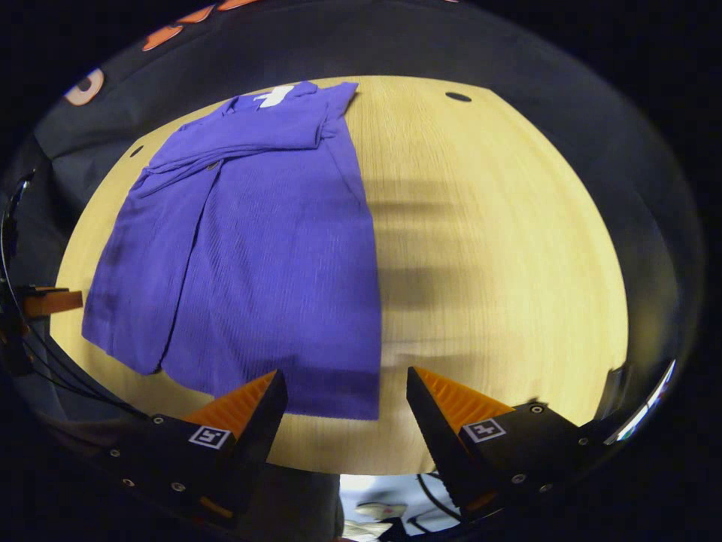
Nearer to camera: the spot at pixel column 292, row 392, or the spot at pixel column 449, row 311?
The spot at pixel column 292, row 392.
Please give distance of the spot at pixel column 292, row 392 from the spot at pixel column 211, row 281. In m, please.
~0.121 m.
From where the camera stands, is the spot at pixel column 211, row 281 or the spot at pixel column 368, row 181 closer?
The spot at pixel column 211, row 281.
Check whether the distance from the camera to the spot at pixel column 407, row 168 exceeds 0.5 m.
No.
